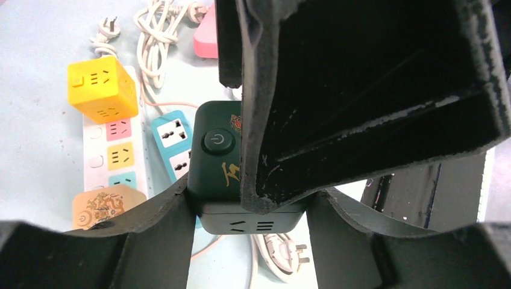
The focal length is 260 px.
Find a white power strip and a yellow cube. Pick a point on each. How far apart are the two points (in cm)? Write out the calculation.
White power strip: pixel (115, 159), depth ≈ 33.8 cm
Yellow cube: pixel (102, 96), depth ≈ 30.5 cm
Offset in the image plane ≈ 7.7 cm
Depth offset = 33.8 − 30.5 = 3.3 cm
Distance = √(offset in the image plane² + depth offset²) = √(7.7² + 3.3²) = 8.4 cm
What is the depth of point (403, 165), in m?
0.071
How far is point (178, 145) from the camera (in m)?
0.345
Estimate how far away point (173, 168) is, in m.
0.334
